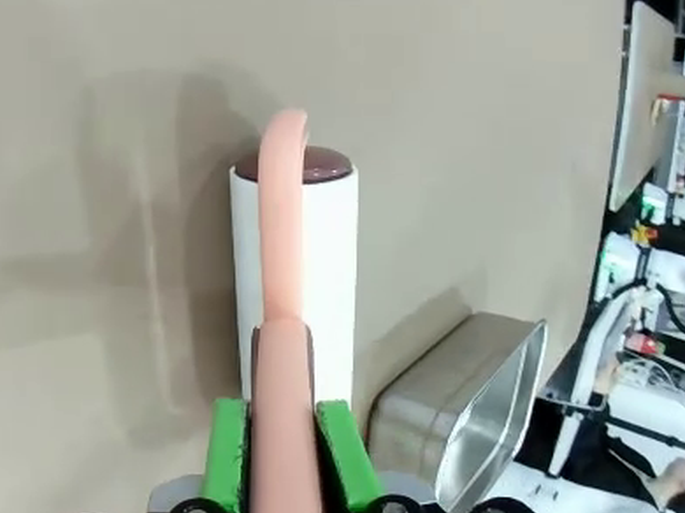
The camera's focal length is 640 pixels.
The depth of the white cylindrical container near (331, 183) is 20.6 cm.
